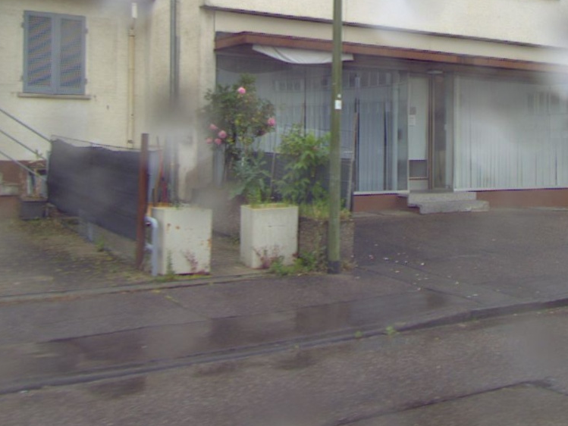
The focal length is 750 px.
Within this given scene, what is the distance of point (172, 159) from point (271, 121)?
2509 mm

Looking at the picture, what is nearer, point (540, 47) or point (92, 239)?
point (92, 239)

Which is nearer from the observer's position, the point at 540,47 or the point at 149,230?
the point at 149,230

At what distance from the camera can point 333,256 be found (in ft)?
29.6

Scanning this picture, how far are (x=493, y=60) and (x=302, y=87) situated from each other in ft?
12.6

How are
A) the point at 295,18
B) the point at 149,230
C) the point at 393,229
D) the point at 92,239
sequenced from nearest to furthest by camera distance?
1. the point at 149,230
2. the point at 92,239
3. the point at 393,229
4. the point at 295,18

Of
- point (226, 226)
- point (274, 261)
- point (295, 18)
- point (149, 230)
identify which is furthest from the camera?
point (295, 18)

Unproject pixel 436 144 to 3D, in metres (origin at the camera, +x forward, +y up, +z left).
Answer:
(15.46, 1.37, -3.16)

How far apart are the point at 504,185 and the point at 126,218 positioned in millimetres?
9887

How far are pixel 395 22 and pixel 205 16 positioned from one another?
3.87 metres

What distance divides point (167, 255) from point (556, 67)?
10.8m

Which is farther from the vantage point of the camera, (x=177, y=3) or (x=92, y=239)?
(x=177, y=3)

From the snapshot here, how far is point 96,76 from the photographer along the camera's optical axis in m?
13.2

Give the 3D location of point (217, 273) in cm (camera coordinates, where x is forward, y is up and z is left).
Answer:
(843, -64, 74)

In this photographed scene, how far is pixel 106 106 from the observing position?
13.3 m

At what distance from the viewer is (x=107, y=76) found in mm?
13267

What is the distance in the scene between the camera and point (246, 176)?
34.6ft

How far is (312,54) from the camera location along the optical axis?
11896mm

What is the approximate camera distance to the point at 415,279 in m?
8.24

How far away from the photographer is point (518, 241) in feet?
36.0

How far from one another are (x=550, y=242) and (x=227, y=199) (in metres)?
4.78

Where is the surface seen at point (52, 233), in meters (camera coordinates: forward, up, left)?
(9.90, -0.25, 3.05)

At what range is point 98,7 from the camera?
13.1 meters
